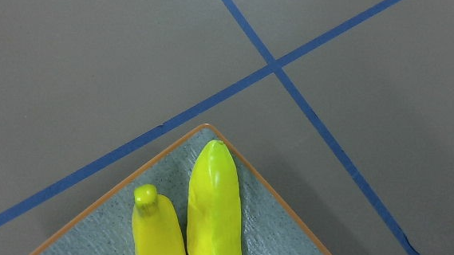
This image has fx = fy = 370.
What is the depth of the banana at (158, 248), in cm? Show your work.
True size ≈ 3.2 cm
Opposite edges: (135, 250), (183, 246)
Apparent size = √((183 − 135)² + (250 − 246)²) = 48 px
Distance = focal length × true size ÷ apparent size = 370 × 3.2 ÷ 48 = 24.7 cm
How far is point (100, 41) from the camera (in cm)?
37.9
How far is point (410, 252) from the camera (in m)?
0.348
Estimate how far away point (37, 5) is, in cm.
38.3
